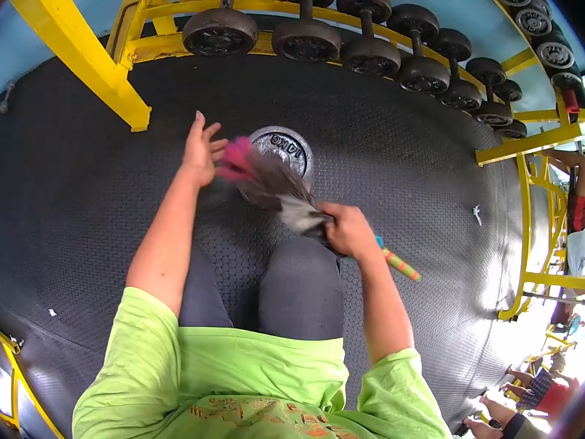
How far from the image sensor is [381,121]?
75.3cm

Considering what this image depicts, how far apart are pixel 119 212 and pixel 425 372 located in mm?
1514

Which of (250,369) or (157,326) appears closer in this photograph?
(157,326)

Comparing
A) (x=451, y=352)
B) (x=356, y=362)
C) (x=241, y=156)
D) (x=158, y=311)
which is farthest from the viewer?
(x=451, y=352)

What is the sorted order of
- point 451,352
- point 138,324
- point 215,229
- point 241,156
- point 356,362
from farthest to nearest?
1. point 451,352
2. point 215,229
3. point 356,362
4. point 241,156
5. point 138,324

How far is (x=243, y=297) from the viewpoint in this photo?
0.627 m

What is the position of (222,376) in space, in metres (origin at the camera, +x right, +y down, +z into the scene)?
(-0.116, 0.272, 0.305)

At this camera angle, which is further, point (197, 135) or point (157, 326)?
point (197, 135)

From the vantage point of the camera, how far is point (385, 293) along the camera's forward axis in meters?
0.323

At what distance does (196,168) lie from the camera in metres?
0.341

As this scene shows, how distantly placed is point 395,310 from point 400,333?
0.045 m

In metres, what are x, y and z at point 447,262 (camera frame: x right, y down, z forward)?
(0.692, 0.194, 0.819)

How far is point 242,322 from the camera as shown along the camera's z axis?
62.8 cm

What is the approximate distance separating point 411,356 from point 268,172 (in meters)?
0.401

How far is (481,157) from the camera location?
0.946 m

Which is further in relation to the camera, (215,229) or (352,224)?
(215,229)

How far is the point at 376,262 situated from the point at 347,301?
0.138m

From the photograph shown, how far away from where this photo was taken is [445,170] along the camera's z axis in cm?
83.0

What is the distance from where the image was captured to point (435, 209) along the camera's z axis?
80.2cm

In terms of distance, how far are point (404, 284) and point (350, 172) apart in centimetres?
46.2

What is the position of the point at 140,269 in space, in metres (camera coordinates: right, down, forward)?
(-0.201, 0.069, 0.246)

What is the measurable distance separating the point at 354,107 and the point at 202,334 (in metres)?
0.838

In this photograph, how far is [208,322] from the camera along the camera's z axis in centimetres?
38.4
